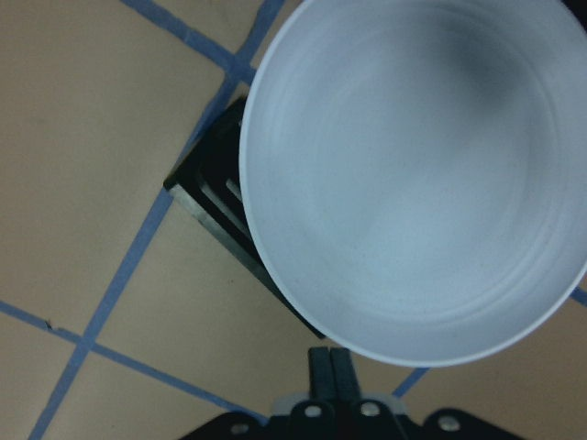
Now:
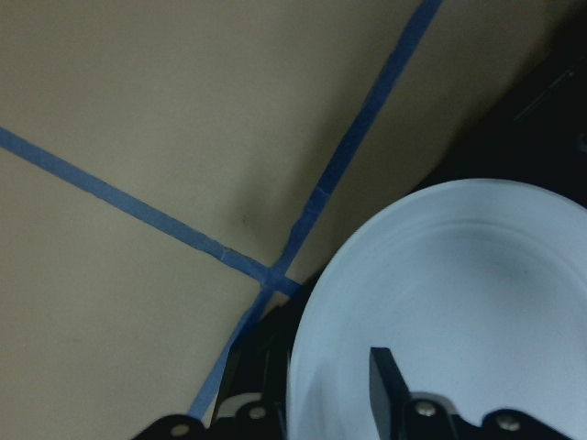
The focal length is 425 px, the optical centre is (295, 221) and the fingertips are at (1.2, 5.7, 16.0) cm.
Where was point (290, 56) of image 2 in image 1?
out of view
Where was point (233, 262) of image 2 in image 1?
[197, 45]
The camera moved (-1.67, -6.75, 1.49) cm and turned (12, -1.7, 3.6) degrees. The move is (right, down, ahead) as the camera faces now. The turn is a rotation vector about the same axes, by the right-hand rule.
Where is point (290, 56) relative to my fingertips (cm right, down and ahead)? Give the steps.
In image 1: out of view, so can't triangulate
Estimated depth ≈ 21.9 cm
Right of the camera = (x − centre x) × depth / focal length = (290 − 295) × 21.9 / 425 = -0.3 cm
Down from the camera = (y − centre y) × depth / focal length = (56 − 221) × 21.9 / 425 = -8.5 cm
From the fingertips = (right, down, depth) − fingertips = (-0.3, -8.5, 21.9) − (1.2, 5.7, 16.0) = (-1.5, -14.2, 5.9) cm
Between the fingers? no
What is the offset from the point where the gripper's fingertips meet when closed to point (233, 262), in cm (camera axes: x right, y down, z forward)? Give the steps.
In image 1: (197, 45)
Lens distortion: small
Corrected for the turn = (197, 45) rotated by (-12, 1.7, -3.6) degrees = (208, 149)
Disparity in y = 149 − 262 = -113 px
Pixels from centre = 149 − 221 = -72 px
Depth = (focal length × move down − pixels from centre × move ahead) / disparity = (425 × (-6.75) − (-72) × 1.49) / (-113) = (-2868.75 − (-107.28)) / (-113) = -2761.47 / (-113) = 24.4 cm
Right of the camera = (x − centre x) × depth / focal length = (233 − 295) × 24.4 / 425 = -3.6 cm
Down from the camera = (y − centre y) × depth / focal length = (262 − 221) × 24.4 / 425 = 2.4 cm
From the fingertips = (right, down, depth) − fingertips = (-3.6, 2.4, 24.4) − (1.2, 5.7, 16.0) = (-4.8, -3.3, 8.4) cm
Between the fingers? no
